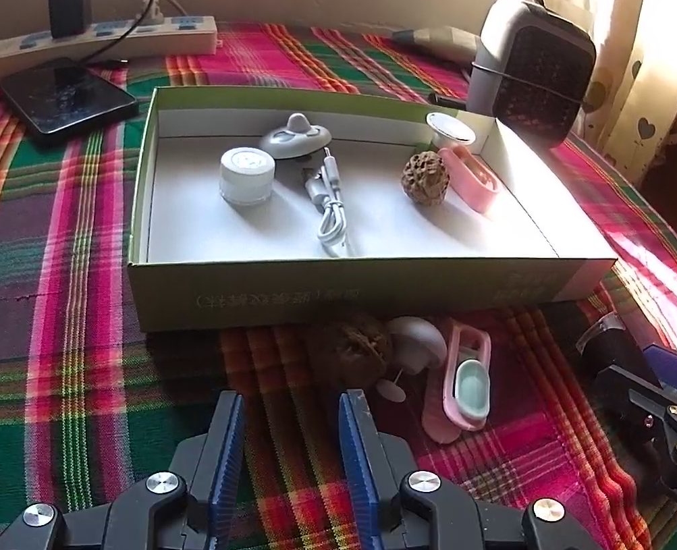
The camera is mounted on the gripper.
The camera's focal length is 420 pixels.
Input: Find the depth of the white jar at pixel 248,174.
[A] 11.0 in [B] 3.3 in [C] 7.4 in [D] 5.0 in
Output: [C]
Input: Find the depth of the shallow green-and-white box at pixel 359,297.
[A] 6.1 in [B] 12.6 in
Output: [A]
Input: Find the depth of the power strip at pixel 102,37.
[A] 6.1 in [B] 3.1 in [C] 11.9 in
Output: [C]
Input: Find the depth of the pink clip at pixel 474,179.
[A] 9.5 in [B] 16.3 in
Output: [A]
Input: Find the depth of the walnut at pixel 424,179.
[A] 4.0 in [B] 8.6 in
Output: [B]
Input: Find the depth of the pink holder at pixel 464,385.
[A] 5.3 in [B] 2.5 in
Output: [A]
